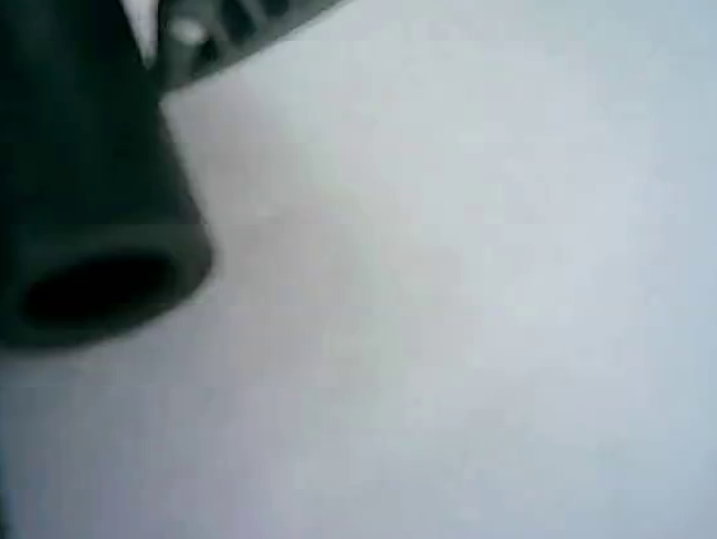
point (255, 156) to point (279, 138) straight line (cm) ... 0.7
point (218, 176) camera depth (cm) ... 13.2
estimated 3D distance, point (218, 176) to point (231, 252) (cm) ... 2.0
